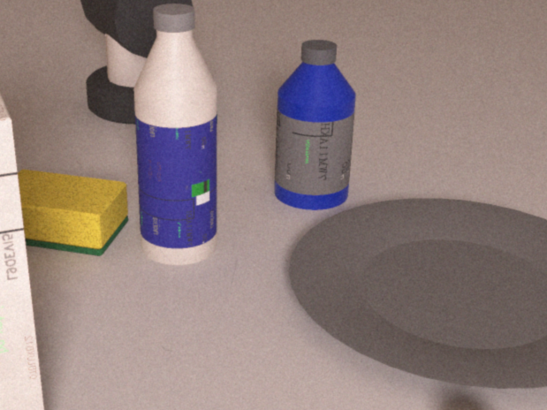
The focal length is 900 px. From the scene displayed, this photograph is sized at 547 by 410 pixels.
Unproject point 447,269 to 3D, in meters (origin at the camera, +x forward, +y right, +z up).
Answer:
(0.707, 0.136, -0.051)

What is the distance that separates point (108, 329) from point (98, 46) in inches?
25.92

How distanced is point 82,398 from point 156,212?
0.176 meters

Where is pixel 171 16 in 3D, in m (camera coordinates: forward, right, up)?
(0.632, -0.072, 0.134)

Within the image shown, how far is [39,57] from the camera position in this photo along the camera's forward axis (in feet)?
3.780

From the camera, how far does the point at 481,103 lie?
104.4cm

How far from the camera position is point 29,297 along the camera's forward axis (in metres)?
0.458

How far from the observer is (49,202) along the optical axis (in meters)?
0.714

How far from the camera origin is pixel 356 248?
723mm

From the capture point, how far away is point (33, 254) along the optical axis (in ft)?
2.348

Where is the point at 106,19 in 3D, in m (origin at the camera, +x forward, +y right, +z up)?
(0.920, -0.173, 0.192)

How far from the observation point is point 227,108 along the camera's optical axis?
101.1cm

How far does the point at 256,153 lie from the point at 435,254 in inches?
9.69

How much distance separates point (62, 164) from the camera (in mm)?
866

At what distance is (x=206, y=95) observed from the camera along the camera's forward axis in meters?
0.655
